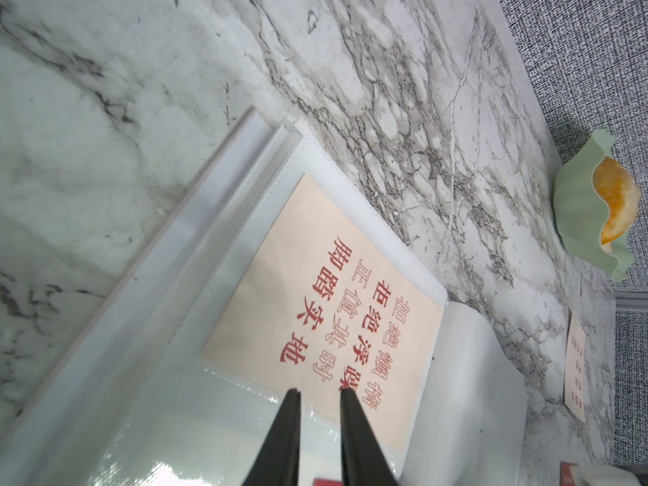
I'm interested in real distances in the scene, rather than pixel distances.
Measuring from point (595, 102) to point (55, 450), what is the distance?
2.323 ft

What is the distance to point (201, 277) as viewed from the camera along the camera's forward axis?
0.121m

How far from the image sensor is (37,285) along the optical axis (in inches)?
3.55

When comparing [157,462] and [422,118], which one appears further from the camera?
[422,118]

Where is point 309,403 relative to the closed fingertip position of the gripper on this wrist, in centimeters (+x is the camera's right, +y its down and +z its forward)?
(-0.5, 2.3, 4.0)

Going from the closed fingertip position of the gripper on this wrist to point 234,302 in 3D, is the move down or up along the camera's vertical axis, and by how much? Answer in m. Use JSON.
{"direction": "up", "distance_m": 0.027}

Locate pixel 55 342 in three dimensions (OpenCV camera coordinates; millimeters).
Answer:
(-94, 33, 91)

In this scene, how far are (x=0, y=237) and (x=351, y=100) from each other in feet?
0.623

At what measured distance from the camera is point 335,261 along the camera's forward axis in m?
0.154

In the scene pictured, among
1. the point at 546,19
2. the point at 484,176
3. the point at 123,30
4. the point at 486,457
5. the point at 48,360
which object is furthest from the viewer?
the point at 546,19

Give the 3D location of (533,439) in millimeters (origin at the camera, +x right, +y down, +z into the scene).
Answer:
(248, 219, 325)

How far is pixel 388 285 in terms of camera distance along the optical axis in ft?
0.583

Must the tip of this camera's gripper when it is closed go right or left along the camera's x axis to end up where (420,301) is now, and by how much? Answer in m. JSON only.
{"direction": "right", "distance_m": 0.071}

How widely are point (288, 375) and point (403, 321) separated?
0.290ft

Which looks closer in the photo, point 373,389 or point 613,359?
point 373,389

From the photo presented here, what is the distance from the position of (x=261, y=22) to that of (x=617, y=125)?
2.023ft

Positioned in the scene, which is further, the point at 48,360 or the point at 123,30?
the point at 123,30

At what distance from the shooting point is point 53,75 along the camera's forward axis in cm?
9.8

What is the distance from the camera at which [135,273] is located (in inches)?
4.21

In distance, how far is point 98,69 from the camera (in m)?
0.106

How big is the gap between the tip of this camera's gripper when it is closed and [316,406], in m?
0.049

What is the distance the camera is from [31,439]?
3.34 inches

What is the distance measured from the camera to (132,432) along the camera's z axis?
9.3 cm

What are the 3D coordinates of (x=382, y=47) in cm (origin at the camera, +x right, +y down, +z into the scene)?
(4.6, -14.6, 22.1)

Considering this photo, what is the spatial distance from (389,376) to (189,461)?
0.374 feet

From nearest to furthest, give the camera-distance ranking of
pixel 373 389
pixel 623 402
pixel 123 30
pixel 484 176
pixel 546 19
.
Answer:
pixel 123 30 < pixel 373 389 < pixel 484 176 < pixel 546 19 < pixel 623 402

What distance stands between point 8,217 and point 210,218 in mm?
65
